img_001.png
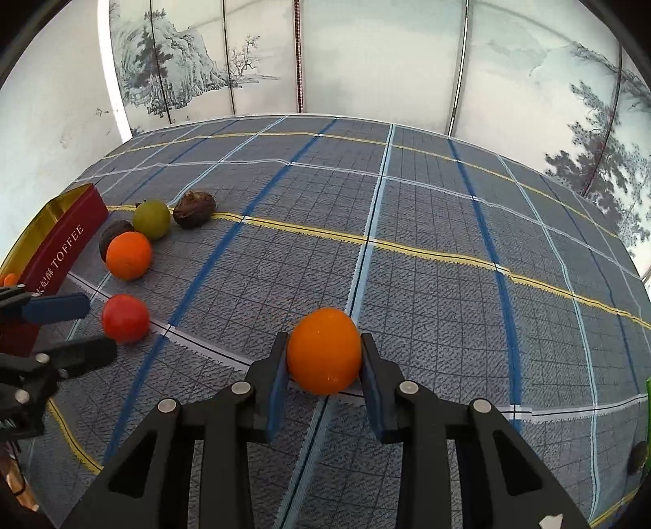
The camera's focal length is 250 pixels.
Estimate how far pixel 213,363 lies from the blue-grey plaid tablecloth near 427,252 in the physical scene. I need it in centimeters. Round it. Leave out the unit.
16
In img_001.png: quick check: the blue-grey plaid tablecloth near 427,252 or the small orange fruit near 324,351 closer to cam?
small orange fruit
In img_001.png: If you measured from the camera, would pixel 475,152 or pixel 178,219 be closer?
pixel 178,219
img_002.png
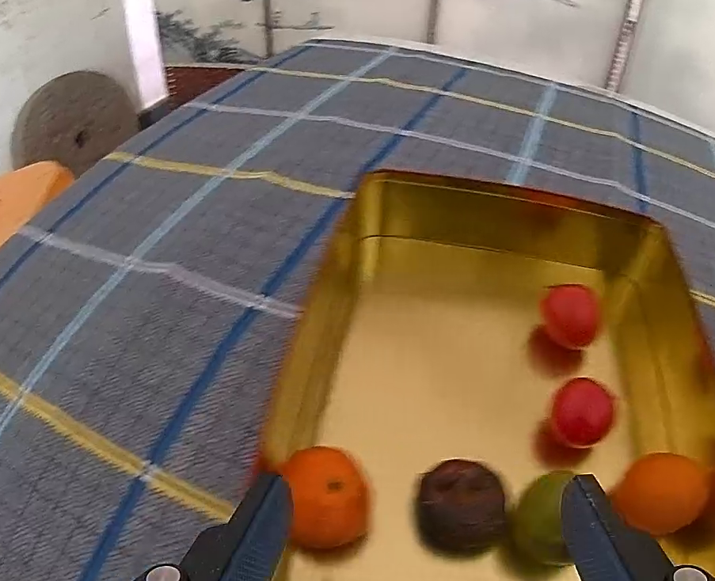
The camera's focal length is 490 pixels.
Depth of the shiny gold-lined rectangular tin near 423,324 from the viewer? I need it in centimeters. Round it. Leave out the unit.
25
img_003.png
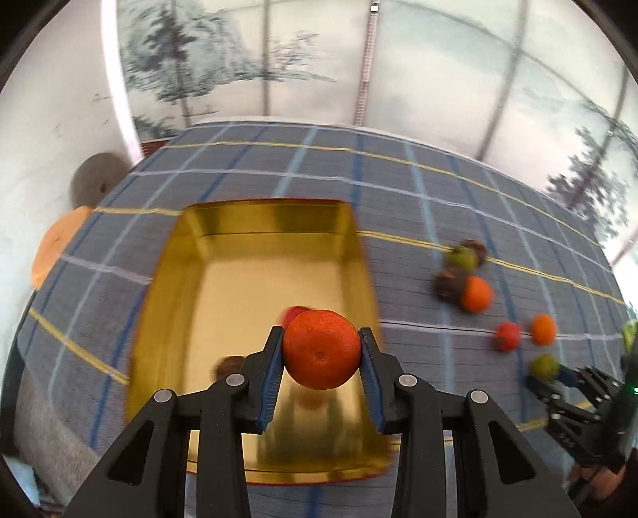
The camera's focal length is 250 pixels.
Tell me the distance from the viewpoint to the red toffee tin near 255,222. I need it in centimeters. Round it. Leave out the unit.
25
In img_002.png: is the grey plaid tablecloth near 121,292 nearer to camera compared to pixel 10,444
no
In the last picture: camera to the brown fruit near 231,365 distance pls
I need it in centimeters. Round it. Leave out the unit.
16
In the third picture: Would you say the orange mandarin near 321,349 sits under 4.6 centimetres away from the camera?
no
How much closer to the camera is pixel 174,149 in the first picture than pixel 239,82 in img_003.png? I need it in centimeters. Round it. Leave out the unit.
51
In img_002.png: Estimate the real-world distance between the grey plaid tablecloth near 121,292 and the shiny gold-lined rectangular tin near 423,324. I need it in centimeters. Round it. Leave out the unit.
18
